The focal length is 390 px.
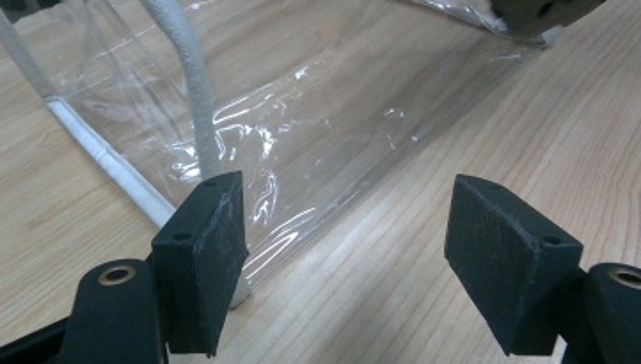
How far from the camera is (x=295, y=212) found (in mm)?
175

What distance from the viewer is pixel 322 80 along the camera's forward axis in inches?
9.47

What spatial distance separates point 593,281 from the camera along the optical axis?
0.066 metres

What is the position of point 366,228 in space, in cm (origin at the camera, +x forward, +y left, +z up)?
(16.6, -2.0, -2.0)

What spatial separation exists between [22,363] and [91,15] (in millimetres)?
361

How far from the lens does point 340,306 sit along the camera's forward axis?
144 millimetres

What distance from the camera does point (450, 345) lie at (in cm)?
13.2

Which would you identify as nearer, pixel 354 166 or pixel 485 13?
pixel 354 166

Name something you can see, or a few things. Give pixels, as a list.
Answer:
- clear plastic bag (309, 110)

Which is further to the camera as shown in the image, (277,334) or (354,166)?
(354,166)

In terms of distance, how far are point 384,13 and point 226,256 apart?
258 millimetres

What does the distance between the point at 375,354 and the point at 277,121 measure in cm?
13.4

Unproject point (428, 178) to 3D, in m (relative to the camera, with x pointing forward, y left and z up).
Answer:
(0.181, -0.051, 0.002)

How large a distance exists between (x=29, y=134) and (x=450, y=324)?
0.255 m

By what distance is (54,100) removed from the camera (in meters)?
0.243

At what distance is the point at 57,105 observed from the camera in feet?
0.788

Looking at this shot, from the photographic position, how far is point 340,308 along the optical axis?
0.470 ft

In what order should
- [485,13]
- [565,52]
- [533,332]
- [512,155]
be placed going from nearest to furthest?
[533,332], [512,155], [565,52], [485,13]
